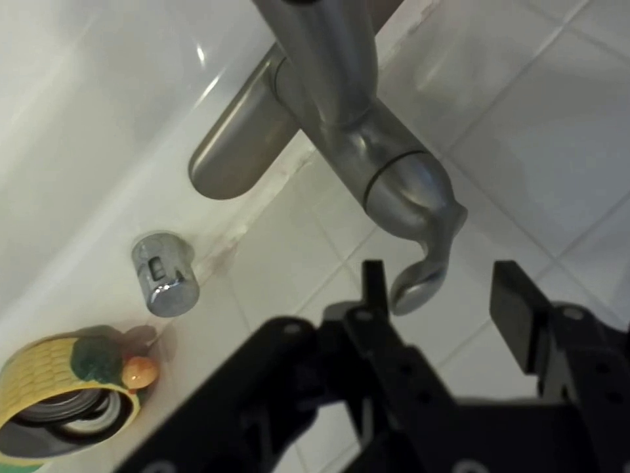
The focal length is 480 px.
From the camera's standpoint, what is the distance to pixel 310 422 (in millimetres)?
122

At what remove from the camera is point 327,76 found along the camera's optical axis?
0.190m

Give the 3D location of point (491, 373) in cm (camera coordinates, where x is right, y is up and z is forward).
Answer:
(10.4, -8.1, 27.8)

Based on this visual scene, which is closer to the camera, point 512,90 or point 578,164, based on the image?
point 578,164

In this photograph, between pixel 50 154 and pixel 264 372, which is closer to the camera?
pixel 264 372

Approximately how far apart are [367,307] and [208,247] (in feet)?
1.198

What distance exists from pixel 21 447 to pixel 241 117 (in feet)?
1.146

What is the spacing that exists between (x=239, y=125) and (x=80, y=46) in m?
0.213

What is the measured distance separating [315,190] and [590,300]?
9.54 inches

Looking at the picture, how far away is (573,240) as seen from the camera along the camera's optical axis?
0.263 meters

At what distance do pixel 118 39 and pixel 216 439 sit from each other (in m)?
0.455

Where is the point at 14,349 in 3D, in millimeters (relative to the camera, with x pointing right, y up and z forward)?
(-269, -102, 459)

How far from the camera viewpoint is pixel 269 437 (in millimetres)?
102

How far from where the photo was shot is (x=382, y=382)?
91 mm

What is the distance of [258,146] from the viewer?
40.8 cm

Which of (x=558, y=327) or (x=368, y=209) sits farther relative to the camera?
(x=368, y=209)

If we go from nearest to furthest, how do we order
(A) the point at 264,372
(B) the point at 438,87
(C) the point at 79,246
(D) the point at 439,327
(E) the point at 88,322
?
1. (A) the point at 264,372
2. (D) the point at 439,327
3. (B) the point at 438,87
4. (C) the point at 79,246
5. (E) the point at 88,322

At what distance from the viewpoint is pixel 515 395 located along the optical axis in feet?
0.865

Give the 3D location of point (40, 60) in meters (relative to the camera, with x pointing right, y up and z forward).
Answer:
(-0.264, 0.170, 0.490)

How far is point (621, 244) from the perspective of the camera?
24.5 cm

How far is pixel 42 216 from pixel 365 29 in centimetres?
39.1

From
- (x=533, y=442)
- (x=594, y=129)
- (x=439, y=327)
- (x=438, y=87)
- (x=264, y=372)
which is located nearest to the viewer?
(x=533, y=442)

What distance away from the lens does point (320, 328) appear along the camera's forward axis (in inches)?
5.07
